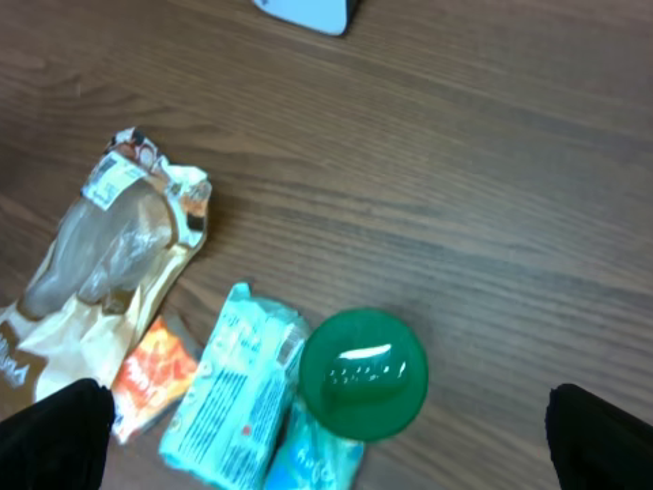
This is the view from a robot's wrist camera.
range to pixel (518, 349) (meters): 0.285
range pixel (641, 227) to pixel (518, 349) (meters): 0.115
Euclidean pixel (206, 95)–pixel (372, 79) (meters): 0.136
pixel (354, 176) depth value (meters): 0.328
